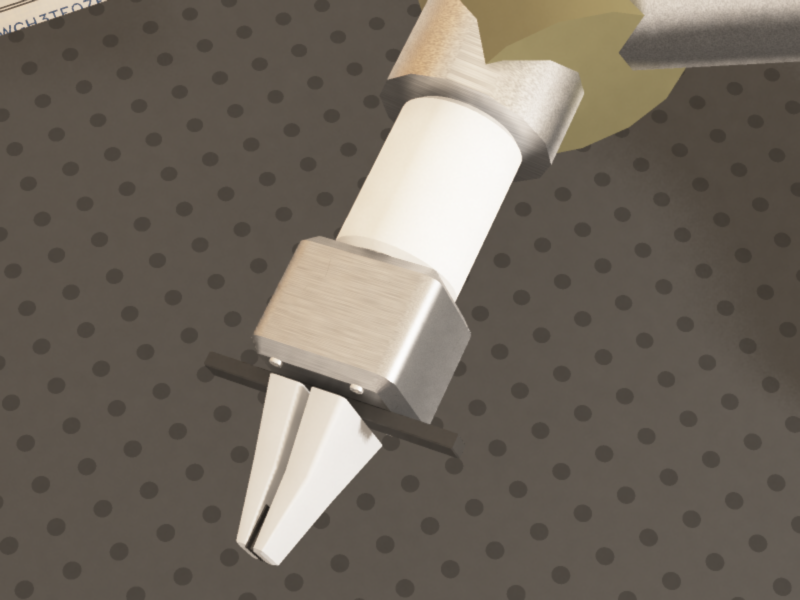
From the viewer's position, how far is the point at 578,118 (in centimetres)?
66.6

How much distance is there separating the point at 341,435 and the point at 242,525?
1.85 inches

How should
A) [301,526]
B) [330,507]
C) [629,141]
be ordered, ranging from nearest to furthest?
[301,526] → [330,507] → [629,141]

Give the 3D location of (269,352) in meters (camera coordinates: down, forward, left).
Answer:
(0.019, 0.598, 0.047)

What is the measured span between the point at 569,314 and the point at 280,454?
227mm

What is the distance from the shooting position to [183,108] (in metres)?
0.822

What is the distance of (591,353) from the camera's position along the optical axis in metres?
0.765

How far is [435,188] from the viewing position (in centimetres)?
61.0

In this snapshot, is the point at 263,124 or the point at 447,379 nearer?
the point at 447,379

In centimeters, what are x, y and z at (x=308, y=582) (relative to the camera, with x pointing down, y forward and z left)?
(12.1, 71.3, 3.9)

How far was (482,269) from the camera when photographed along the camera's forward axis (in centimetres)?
78.4

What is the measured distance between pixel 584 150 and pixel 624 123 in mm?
136

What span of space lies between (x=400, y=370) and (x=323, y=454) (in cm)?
4.0

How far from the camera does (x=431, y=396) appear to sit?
1.998 feet

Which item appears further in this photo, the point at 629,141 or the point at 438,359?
the point at 629,141

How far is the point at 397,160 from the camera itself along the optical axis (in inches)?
24.34

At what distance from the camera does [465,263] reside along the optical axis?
61.7 centimetres

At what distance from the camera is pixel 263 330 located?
0.599 metres

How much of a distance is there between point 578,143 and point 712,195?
144 millimetres

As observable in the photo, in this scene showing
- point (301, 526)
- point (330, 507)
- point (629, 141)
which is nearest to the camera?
point (301, 526)

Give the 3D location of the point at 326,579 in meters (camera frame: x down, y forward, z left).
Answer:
(0.120, 0.714, 0.032)

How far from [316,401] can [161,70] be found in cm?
30.3
